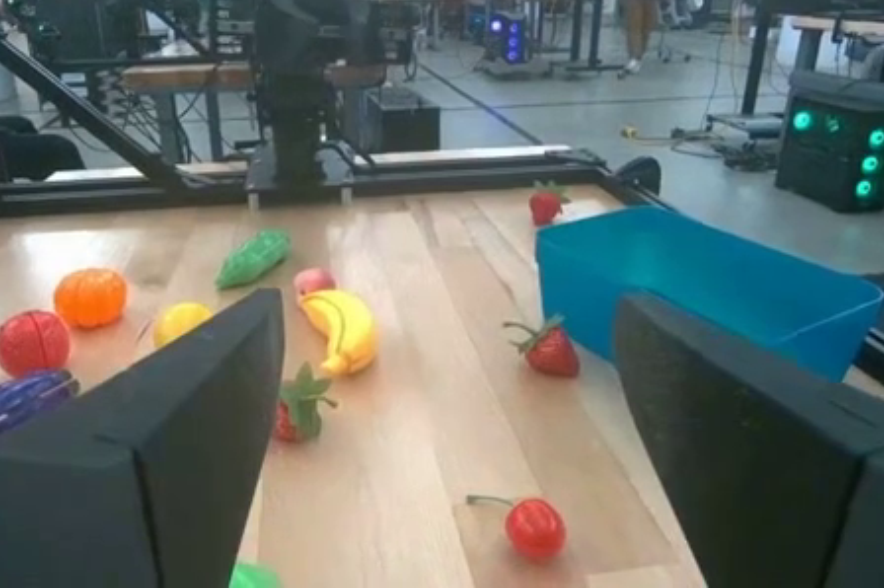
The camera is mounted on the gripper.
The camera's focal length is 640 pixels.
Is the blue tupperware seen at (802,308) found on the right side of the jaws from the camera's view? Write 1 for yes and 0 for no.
1

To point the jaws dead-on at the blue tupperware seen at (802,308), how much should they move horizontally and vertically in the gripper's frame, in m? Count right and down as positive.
0.265, 0.141

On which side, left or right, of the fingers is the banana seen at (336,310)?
left

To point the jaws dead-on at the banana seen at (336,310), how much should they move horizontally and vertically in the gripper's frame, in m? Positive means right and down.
-0.045, 0.157

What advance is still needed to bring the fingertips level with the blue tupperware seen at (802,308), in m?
0.282

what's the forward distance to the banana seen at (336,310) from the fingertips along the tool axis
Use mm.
309

